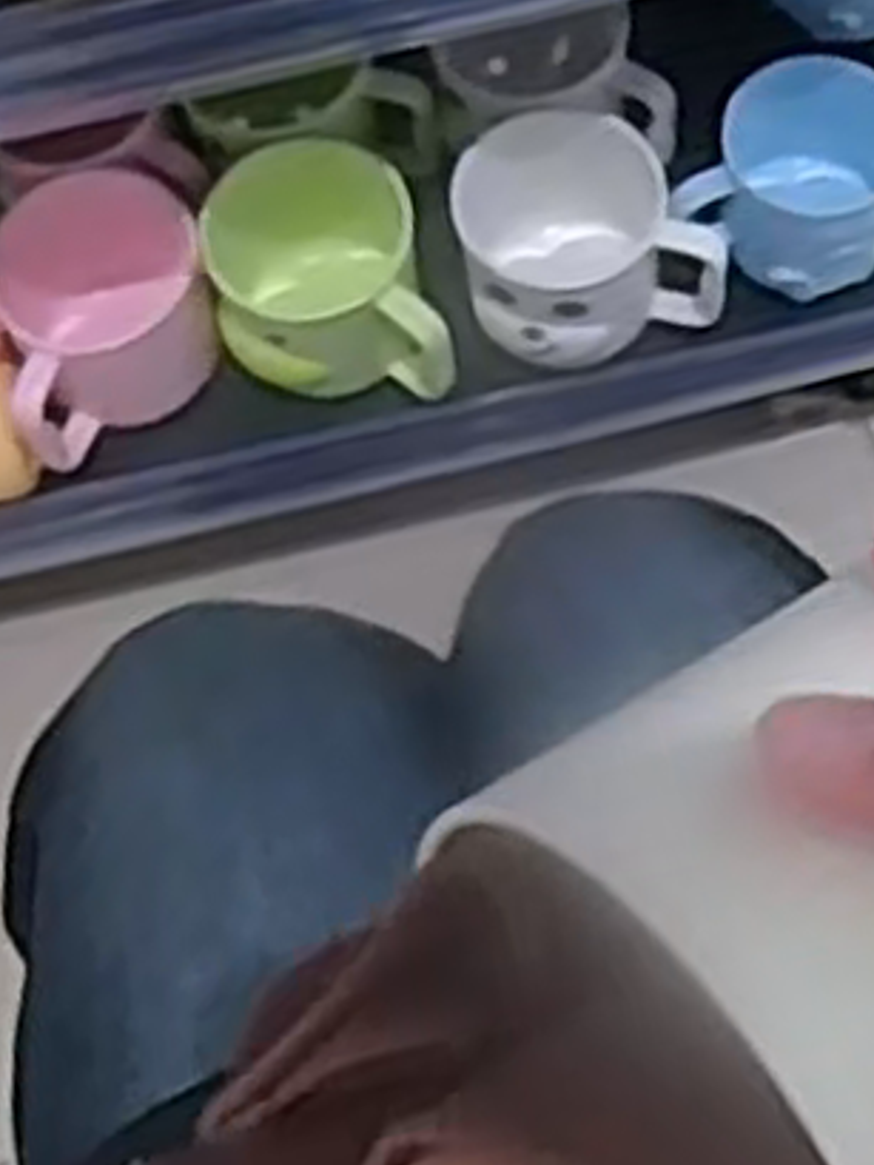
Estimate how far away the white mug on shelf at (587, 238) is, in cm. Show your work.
Edge pixels: (456, 238), (727, 238)
Physical size ≈ 12.1 cm
Size in pixels = 727 - 456 = 271 px
Focal length ≈ 2020 px
Depth = focal length · physical size / size in pixels = 2020 · 12.1 / 271 = 90.2 cm
